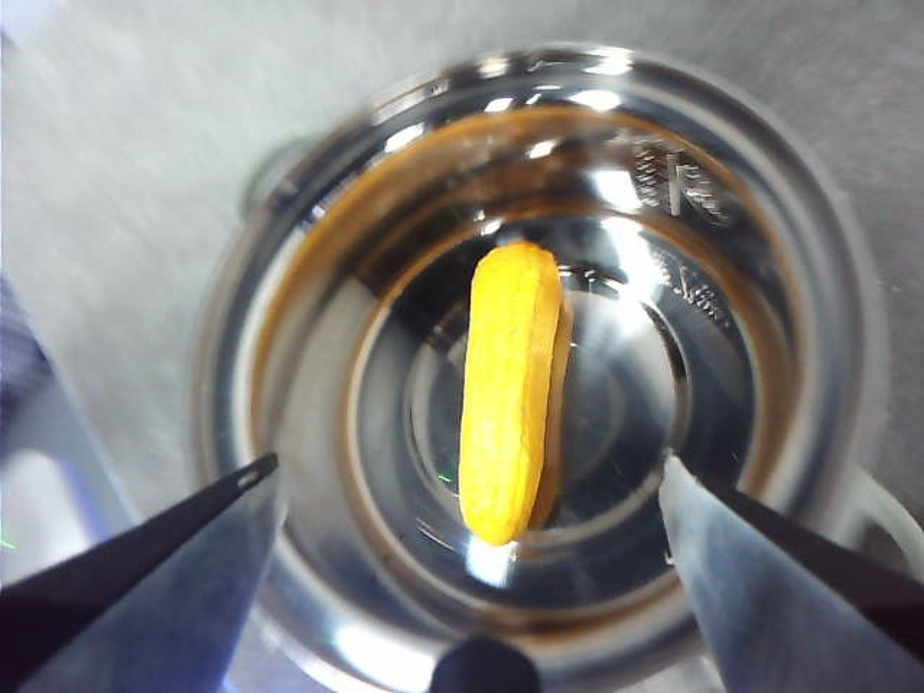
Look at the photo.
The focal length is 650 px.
Operator: teleop here, will the corn fit between the pads at 20 mm open?
Robot: no
Operator: Compute the depth of the corn in camera coordinates. In mm, please. Number only.
Robot: 265
Operator: How much does the corn measure along its longest side (mm)? Number only.
Robot: 129
